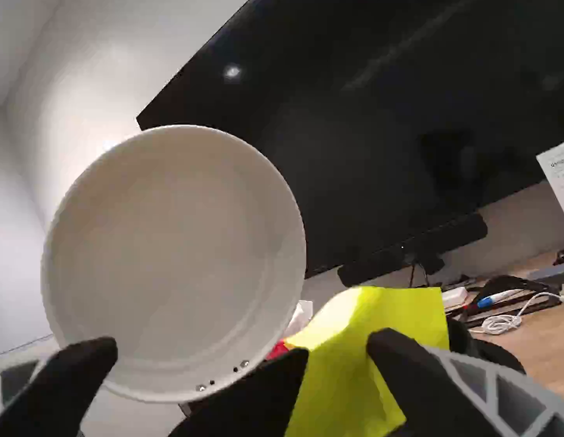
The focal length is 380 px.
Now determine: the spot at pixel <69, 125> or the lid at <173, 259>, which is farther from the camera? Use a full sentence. Ranking the spot at pixel <69, 125> and the lid at <173, 259> by depth, the farther comes out as the spot at pixel <69, 125>.
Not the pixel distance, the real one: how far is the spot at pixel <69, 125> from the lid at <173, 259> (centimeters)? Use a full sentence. The Euclidean distance from the spot at pixel <69, 125> to the lid at <173, 259> measures 235.2 centimeters.
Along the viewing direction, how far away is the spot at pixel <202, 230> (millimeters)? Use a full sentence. The range from the camera to the spot at pixel <202, 230> is 261 millimeters.
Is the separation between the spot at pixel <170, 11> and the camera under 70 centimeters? nope
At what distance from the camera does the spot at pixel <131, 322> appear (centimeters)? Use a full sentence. In camera coordinates, the spot at pixel <131, 322> has a depth of 23.6 centimeters.
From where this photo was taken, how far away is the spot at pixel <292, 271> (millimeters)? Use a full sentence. The spot at pixel <292, 271> lies at roughly 282 millimeters from the camera.
